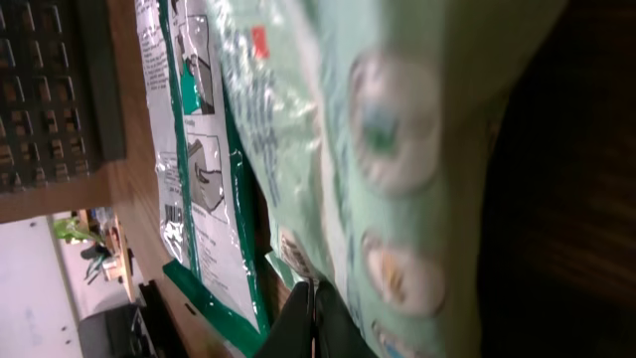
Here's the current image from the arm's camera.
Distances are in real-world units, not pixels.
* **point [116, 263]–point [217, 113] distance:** 223.2 centimetres
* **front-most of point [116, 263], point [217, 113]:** Point [217, 113]
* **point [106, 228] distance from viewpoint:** 183.6 centimetres
